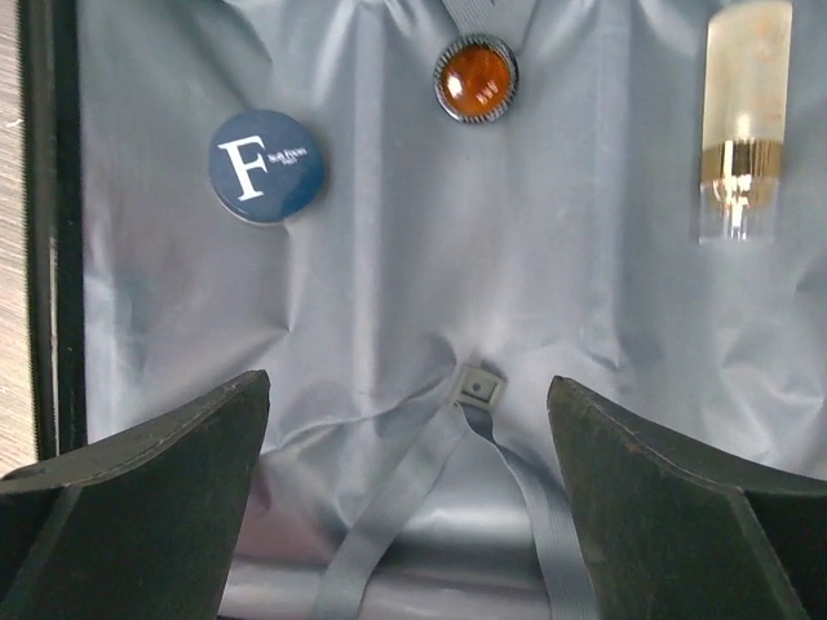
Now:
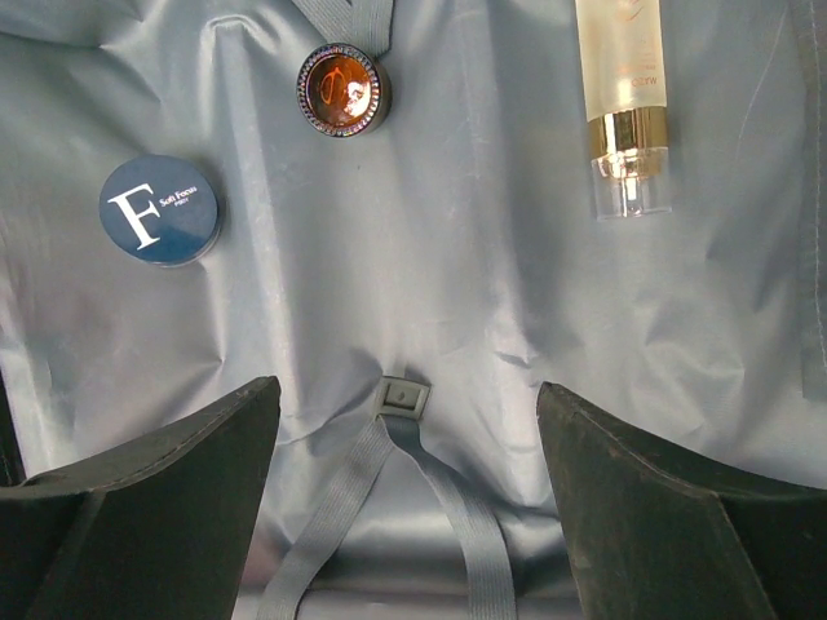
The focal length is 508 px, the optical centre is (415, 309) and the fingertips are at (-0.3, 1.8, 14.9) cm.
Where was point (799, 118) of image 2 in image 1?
out of view
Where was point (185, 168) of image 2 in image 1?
[297, 129]
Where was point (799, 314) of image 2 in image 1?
out of view
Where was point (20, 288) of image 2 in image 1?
[117, 218]
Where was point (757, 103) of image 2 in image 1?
out of view
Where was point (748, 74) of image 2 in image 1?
out of view
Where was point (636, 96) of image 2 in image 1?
[759, 130]
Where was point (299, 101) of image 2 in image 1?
[434, 82]
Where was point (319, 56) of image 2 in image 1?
[465, 42]
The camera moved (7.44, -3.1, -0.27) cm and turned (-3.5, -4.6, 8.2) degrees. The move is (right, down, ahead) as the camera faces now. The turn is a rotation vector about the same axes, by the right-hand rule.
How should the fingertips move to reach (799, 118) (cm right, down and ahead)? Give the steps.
Match in image 1: out of view, so can't triangulate
Depth by eye ≈ 20.4 cm
Right of the camera ≈ 15.6 cm
Down from the camera ≈ -7.8 cm
Offset = (right, down, depth) - fingertips = (15.6, -7.8, 20.4) - (-0.3, 1.8, 14.9) = (15.9, -9.6, 5.5) cm
Between the fingers? no
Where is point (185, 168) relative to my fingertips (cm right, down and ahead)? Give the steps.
Match in image 1: (297, 129)
Lens distortion: small
With the camera's turn undone = (297, 129) rotated by (3.5, 4.6, -8.2) degrees = (310, 113)
Parallax in x = 310 - 185 = 125 px
Pixels from centre = 310 - 415 = -105 px
Depth = (focal length * move right - pixels from centre * move ahead) / parallax = (508 * 7.44 - (-105) * (-0.27)) / 125 = (3779.52 - 28.35) / 125 = 3751.17 / 125 = 30.0 cm
Right of the camera = (x - centre x) * depth / focal length = (185 - 415) * 30.0 / 508 = -13.6 cm
Down from the camera = (y - centre y) * depth / focal length = (168 - 309) * 30.0 / 508 = -8.3 cm
Offset = (right, down, depth) - fingertips = (-13.6, -8.3, 30.0) - (-0.3, 1.8, 14.9) = (-13.3, -10.1, 15.1) cm
Between the fingers? no
